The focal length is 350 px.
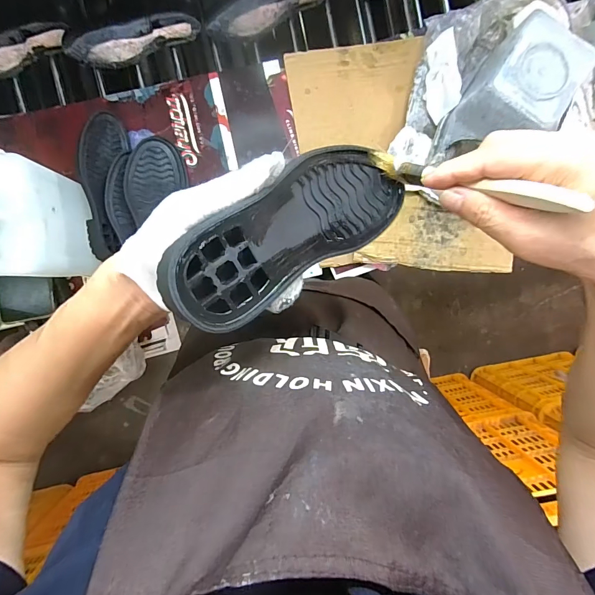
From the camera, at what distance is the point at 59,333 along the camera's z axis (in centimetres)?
24.5

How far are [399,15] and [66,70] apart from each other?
2.154 ft

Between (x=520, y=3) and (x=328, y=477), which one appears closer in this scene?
(x=328, y=477)

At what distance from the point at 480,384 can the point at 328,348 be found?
1224 millimetres

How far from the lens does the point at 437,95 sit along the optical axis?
0.52 m

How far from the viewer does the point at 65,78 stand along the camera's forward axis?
57.6cm

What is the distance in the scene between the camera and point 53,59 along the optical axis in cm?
55.6

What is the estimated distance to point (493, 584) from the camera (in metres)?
0.15

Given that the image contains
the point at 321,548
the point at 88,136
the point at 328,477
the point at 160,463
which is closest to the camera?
the point at 321,548

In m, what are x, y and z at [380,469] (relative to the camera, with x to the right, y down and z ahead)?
(0.040, 0.083, 0.171)

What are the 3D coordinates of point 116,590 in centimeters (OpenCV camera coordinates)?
(-7.0, 11.3, 13.7)

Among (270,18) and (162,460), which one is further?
(270,18)

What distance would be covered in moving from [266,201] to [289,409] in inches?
4.88

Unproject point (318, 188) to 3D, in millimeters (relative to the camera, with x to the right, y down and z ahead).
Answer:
(15, -80, 255)

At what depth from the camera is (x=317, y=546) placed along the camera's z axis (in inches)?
5.47

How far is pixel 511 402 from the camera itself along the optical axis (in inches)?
43.59

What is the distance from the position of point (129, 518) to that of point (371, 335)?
272 millimetres

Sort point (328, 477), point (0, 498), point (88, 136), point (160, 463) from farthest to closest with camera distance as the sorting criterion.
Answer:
point (88, 136) → point (0, 498) → point (160, 463) → point (328, 477)

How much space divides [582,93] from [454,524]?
708mm

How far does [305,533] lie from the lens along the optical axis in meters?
0.14

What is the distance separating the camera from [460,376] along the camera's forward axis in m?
1.36

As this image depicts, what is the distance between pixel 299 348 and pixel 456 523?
147 millimetres

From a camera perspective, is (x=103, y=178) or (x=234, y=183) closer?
(x=234, y=183)
